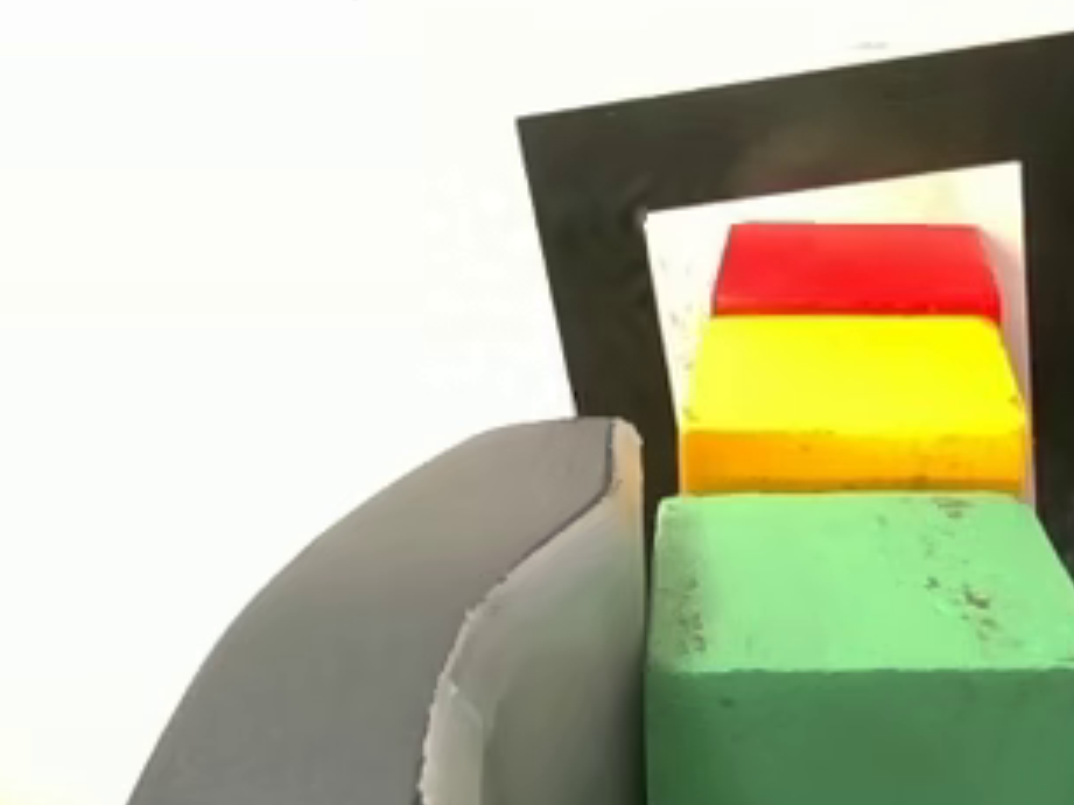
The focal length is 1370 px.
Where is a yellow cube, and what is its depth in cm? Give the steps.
Location: (799, 400)
Opposite edges: (687, 404), (1019, 404)
Apparent size = 1019 - 687 = 332 px
Physical size ≈ 3.8 cm
Depth = focal length · physical size / apparent size = 1370 · 3.8 / 332 = 15.7 cm
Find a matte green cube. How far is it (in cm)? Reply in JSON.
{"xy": [869, 680], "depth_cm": 11.1}
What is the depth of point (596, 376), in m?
0.24
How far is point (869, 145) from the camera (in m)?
0.22
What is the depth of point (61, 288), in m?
0.25
